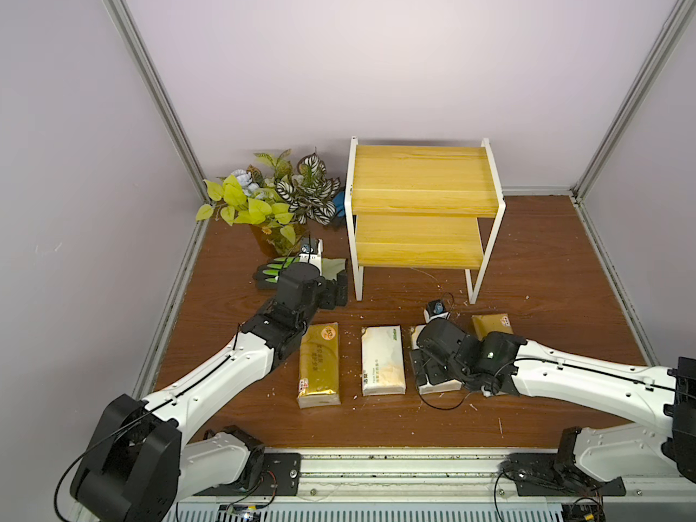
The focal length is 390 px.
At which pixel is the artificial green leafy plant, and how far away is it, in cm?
(277, 191), 84.8 cm
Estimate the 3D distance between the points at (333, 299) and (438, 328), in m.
0.240
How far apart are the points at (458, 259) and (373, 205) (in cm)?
25.8
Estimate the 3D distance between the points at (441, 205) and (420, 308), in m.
0.340
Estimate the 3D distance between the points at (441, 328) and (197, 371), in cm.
35.6
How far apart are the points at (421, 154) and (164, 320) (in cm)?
78.1
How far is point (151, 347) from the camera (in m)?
0.977
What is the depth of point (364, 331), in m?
0.884
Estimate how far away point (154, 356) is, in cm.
96.5
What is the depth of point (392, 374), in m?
0.818
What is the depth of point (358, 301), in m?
0.990
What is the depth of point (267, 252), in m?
1.098
